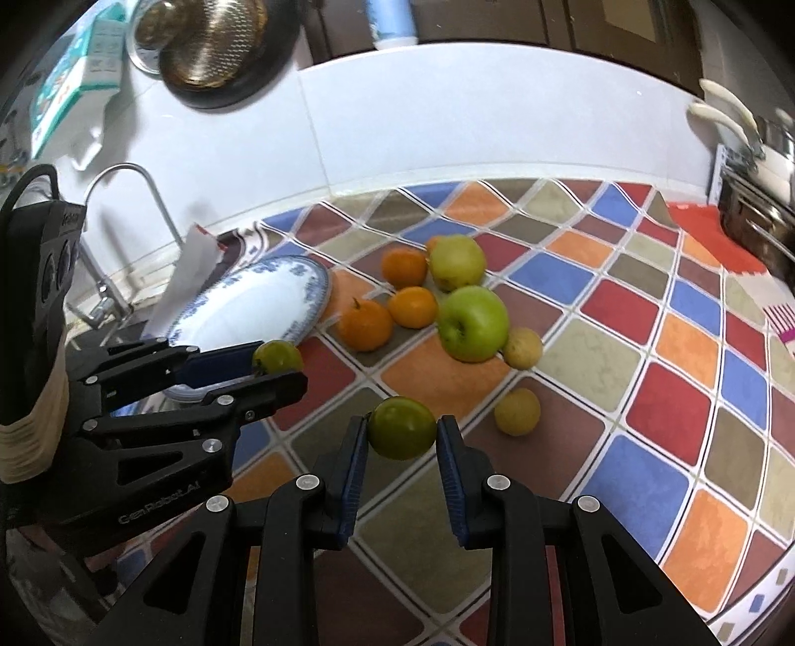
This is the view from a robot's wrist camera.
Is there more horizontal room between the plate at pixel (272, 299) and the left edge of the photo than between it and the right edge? no
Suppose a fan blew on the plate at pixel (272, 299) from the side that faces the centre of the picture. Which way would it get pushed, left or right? left
